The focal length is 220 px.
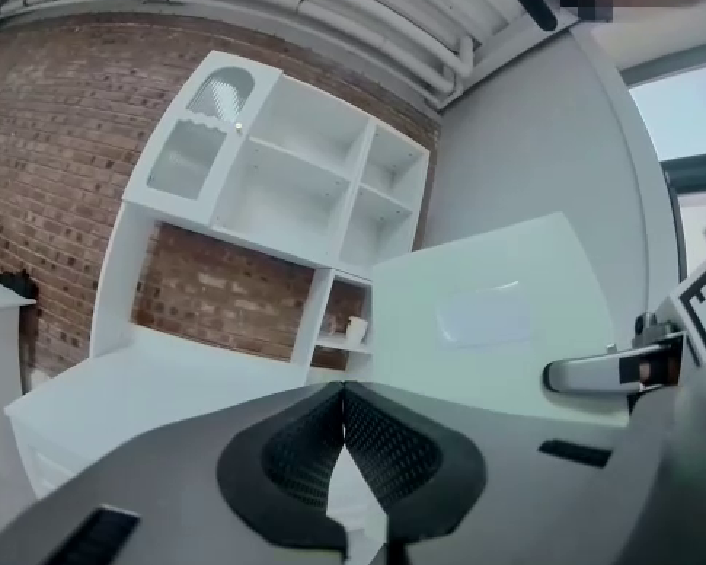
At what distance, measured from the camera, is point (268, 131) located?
2.693ft

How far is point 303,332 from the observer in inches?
33.05

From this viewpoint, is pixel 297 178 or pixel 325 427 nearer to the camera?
pixel 325 427

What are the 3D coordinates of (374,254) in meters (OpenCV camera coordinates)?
(0.107, -0.138, 1.061)

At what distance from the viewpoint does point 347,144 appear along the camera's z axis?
96.3cm

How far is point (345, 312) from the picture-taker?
1.072 meters

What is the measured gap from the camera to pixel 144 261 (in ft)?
2.329

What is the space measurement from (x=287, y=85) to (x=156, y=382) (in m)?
1.305

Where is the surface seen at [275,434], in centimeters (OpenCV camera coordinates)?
(-2.5, 5.0, 6.1)

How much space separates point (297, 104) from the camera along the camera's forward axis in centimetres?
75.4

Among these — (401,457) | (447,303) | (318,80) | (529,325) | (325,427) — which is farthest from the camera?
(318,80)

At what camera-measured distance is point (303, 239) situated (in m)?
0.931

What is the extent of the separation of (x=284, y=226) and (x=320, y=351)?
59.4 cm

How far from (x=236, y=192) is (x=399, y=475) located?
0.951 m

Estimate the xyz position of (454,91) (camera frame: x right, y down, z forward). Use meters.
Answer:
(0.646, -1.180, 1.036)

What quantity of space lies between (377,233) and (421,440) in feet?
3.468

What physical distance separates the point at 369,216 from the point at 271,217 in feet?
1.469

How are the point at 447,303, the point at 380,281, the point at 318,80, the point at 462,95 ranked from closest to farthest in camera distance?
the point at 447,303
the point at 380,281
the point at 318,80
the point at 462,95

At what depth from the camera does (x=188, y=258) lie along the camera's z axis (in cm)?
79.2

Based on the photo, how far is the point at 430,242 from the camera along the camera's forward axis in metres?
1.223

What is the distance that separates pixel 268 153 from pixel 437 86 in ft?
3.678

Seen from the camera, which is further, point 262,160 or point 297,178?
point 297,178

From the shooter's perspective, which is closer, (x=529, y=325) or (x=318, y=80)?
(x=529, y=325)
